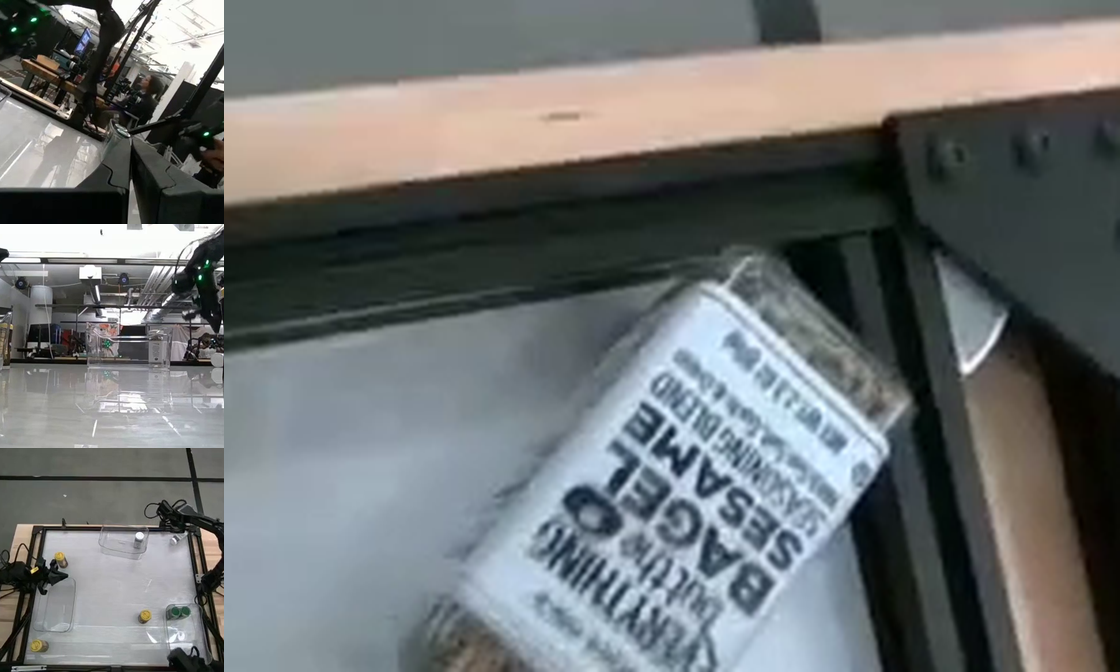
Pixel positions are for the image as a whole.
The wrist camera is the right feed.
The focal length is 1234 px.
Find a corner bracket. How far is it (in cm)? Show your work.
Location: (1046, 194)
Edges: (1020, 103), (1075, 354)
Size in pixels = √((1075 − 1020)² + (354 − 103)²) = 257 px
Actual size ≈ 4.9 cm
Distance from the camera = focal length × actual size ÷ size in pixels = 1234 × 4.9 ÷ 257 = 23.5 cm
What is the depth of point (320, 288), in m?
0.20
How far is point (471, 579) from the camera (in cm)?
17.7
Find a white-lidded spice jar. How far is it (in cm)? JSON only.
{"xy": [641, 545], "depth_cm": 18.3}
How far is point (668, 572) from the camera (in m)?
0.18
